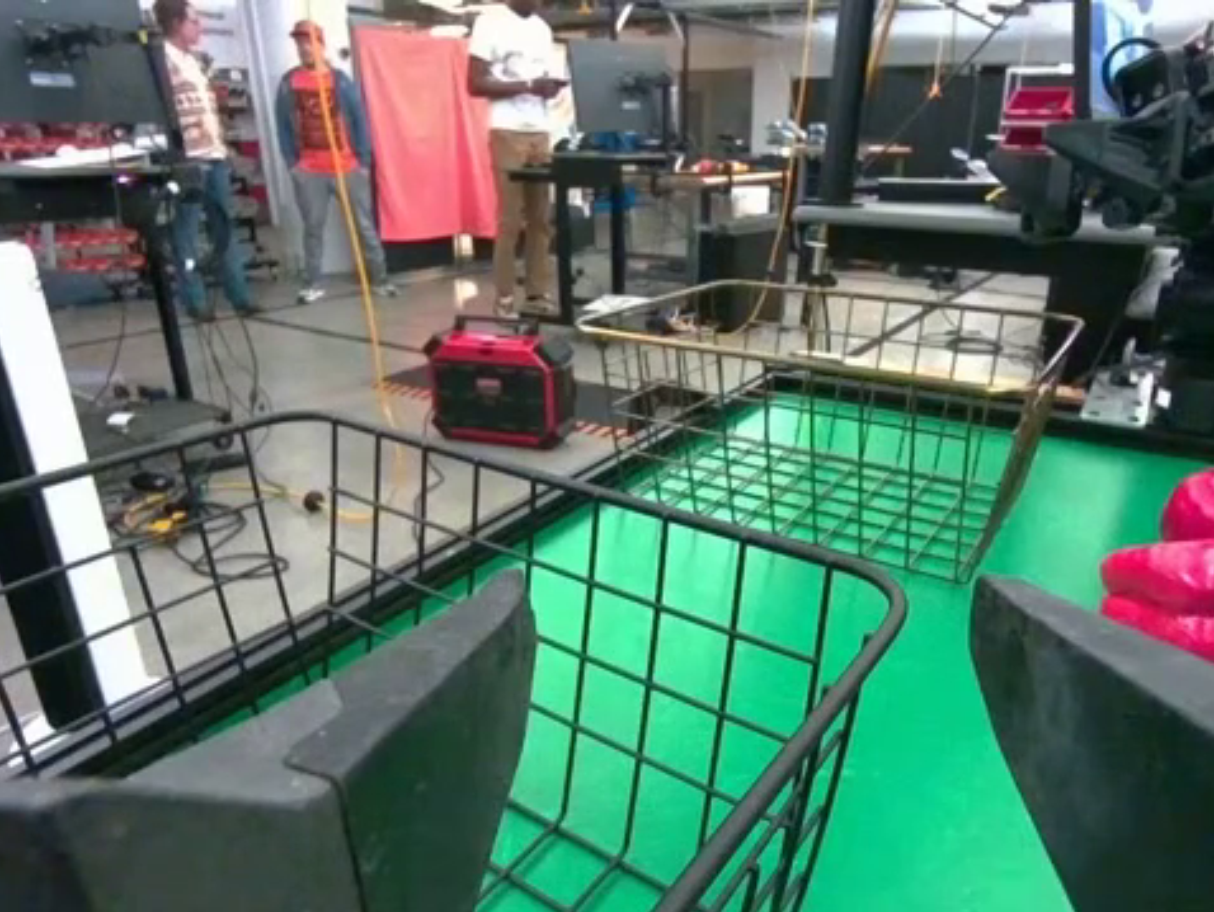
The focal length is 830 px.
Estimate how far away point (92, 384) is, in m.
3.343
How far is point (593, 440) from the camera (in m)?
3.157
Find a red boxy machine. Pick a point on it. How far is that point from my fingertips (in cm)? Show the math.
Where the fingertips would meet: pixel (758, 609), depth ~ 11.0 cm
Red boxy machine: pixel (504, 372), depth ~ 302.7 cm
Ahead = object depth - fingertip depth = 302.7 - 11.0 = 291.7 cm
Right of the fingertips ~ -66.6 cm
Down from the fingertips ~ -36.1 cm
Total distance = sqrt(ahead**2 + right**2 + down**2) = sqrt(291.7**2 + (-66.6)**2 + (-36.1)**2) = 301.4 cm
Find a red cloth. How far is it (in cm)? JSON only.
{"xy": [430, 118], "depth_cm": 514.7}
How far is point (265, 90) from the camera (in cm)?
513.6
